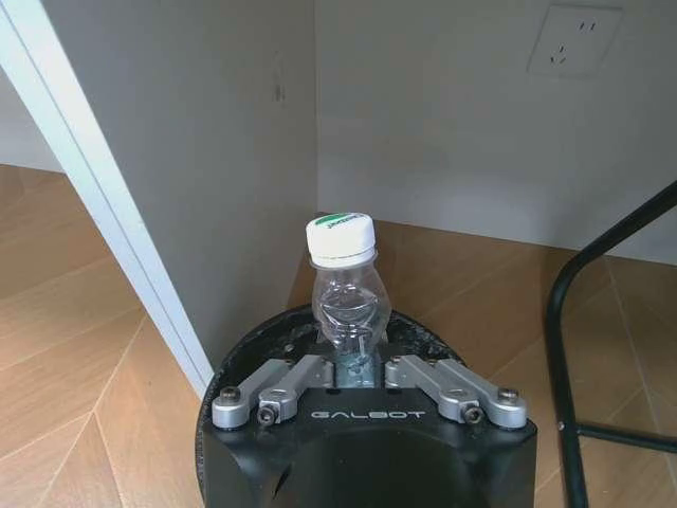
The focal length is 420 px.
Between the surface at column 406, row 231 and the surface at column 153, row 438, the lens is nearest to the surface at column 153, row 438.
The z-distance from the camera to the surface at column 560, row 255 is 82.7 centimetres.
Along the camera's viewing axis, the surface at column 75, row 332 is 69.1 centimetres out.
